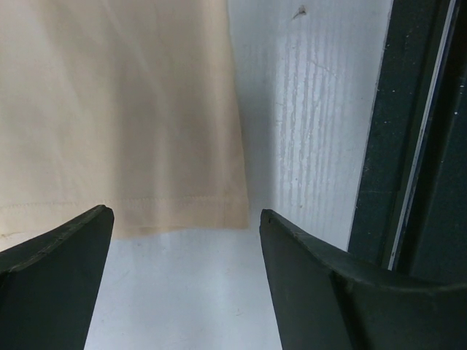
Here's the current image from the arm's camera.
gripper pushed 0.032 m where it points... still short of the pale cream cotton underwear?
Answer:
Yes.
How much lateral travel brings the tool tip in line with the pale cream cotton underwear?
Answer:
0.063 m to the left.
